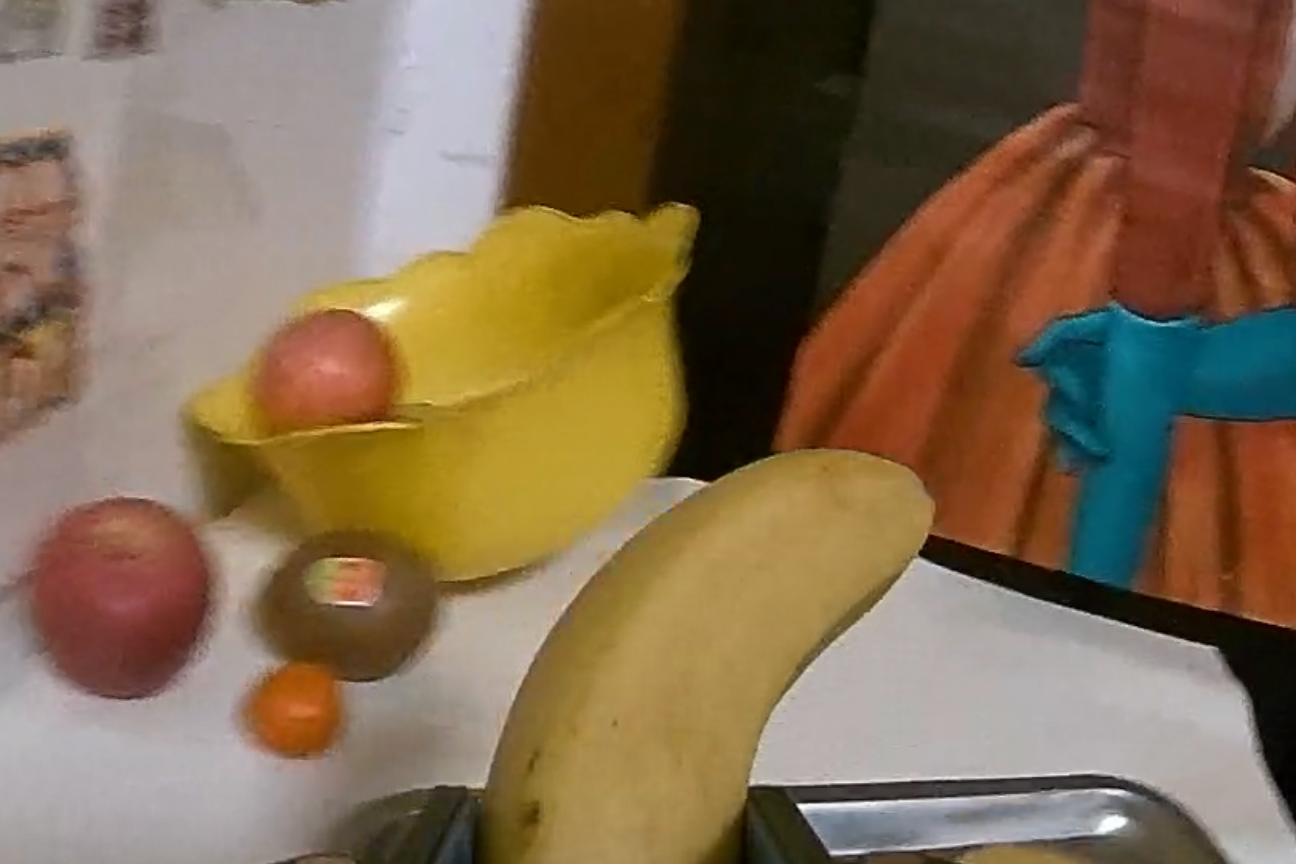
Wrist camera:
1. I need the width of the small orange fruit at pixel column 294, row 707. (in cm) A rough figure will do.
about 3 centimetres
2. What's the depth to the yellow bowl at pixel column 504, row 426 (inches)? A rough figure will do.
about 16 inches
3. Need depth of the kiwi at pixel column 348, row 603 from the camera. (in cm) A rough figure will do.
about 39 centimetres
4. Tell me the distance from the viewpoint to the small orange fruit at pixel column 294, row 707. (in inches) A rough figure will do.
about 14 inches
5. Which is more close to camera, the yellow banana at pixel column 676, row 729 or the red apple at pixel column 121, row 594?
the yellow banana
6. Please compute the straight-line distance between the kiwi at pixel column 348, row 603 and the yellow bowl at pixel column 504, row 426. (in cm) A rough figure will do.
about 8 centimetres
